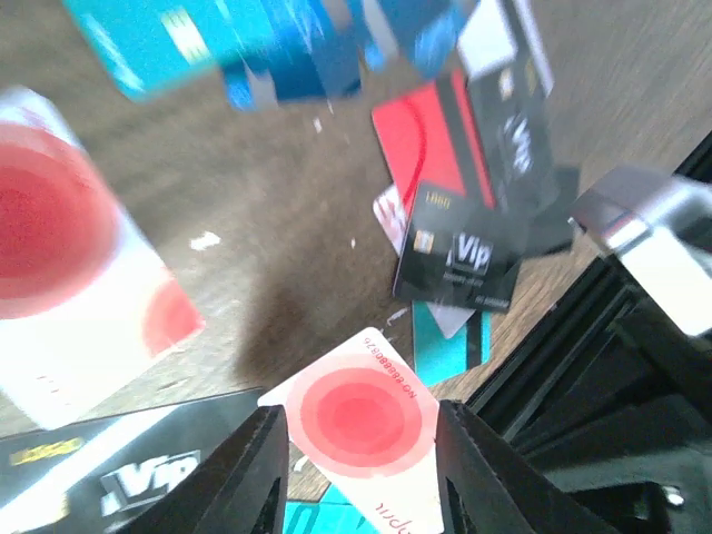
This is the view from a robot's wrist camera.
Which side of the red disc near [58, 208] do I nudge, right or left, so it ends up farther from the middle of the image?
Right

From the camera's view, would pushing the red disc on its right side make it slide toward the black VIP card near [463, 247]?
No

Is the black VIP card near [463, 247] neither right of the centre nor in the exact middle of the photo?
No

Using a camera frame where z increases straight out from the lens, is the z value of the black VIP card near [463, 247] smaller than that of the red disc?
No

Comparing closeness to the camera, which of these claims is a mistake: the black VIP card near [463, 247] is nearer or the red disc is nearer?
The black VIP card is nearer

